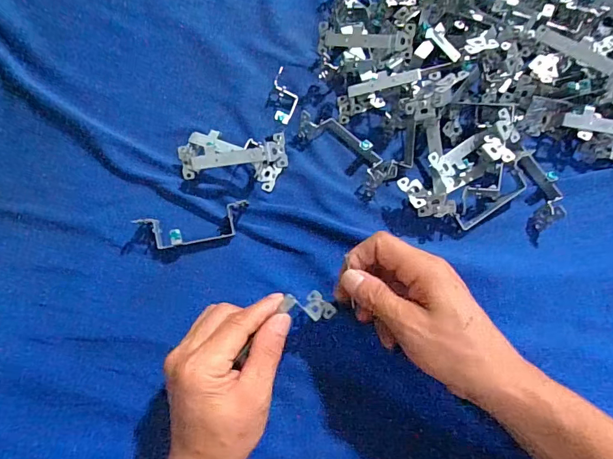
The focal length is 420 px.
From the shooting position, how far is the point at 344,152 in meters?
0.427

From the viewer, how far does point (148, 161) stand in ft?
1.410

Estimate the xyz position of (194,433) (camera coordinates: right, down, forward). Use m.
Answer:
(-0.074, 0.134, 0.277)

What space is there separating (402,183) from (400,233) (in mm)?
46

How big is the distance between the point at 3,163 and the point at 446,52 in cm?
46.5

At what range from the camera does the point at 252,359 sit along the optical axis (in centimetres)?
29.8

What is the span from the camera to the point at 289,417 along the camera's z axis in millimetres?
363

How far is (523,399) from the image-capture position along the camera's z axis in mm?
261

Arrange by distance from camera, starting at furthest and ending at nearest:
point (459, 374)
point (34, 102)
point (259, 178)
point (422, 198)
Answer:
point (34, 102), point (259, 178), point (422, 198), point (459, 374)

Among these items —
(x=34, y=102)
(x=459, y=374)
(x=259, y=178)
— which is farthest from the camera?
(x=34, y=102)

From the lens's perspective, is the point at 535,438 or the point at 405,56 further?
the point at 405,56

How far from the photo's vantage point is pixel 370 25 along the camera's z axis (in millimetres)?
448

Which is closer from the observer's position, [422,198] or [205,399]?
[205,399]

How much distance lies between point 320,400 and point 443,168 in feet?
0.748

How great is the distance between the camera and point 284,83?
45.7 cm

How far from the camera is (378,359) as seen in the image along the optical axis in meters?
0.370

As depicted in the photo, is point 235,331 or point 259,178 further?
point 259,178

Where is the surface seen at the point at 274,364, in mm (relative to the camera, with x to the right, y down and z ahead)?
(-23, 97, 300)

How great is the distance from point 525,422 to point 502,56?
321 mm

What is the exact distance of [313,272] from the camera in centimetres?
39.4

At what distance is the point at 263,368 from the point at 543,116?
0.359m

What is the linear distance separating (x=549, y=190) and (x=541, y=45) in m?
0.149

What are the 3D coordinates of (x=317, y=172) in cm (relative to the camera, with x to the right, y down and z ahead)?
(1.1, -5.7, 42.1)
